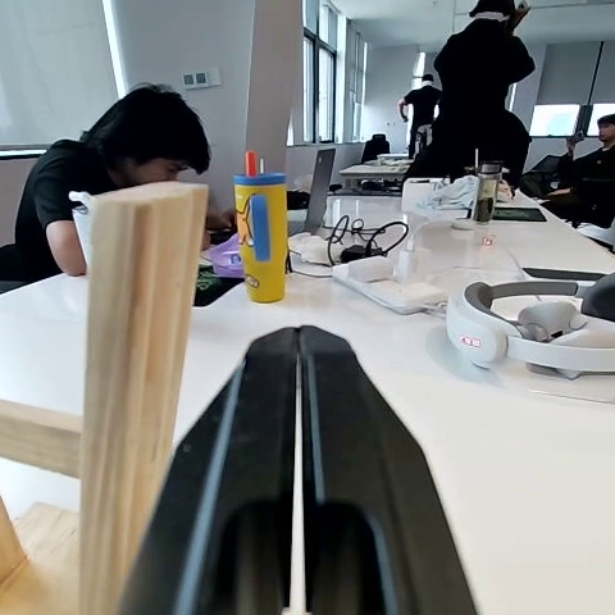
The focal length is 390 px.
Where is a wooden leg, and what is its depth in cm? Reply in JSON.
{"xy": [146, 233], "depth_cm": 10.9}
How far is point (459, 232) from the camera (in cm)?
112.5
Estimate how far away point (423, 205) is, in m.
1.544
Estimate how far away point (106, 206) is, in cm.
10.6
